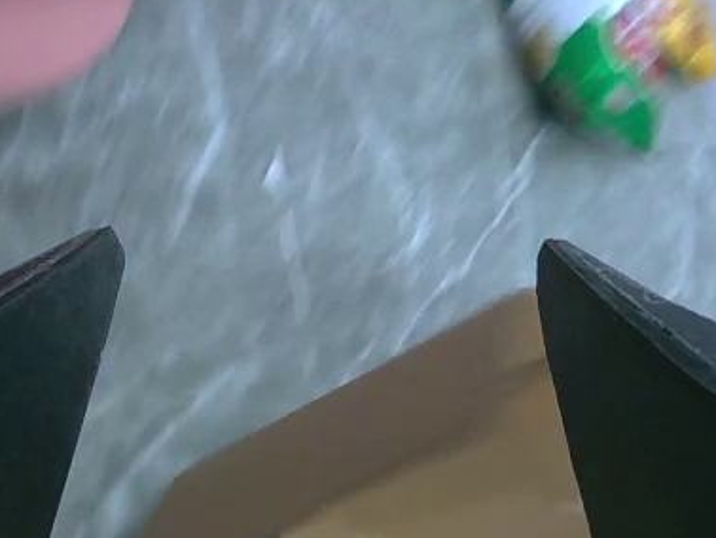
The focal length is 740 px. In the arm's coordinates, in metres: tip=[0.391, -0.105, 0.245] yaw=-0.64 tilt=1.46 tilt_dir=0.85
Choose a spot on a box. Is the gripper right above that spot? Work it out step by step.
Box: pixel (396, 529)
Where the gripper would land: (22, 433)
Offset right in the image ≈ 0.191 m
Offset up in the image ≈ -0.022 m
Image right, in the arm's axes = (cos(yaw), sin(yaw)) = (cos(-0.64), sin(-0.64)) = (0.802, -0.597)
Image up, in the arm's axes = (-sin(yaw), cos(yaw)) = (0.597, 0.802)
Move = offset right · image right + offset up · image up = 0.191 · (0.802, -0.597) + (-0.022) · (0.597, 0.802) = (0.140, -0.132) m
New position = tip + move = (0.391, -0.105) + (0.140, -0.132) = (0.531, -0.237) m
Length of the move = √(0.140² + (-0.132)²) = 0.192 m
Lined up (within 0.02 m)? 0.192 ≥ 0.02, so no
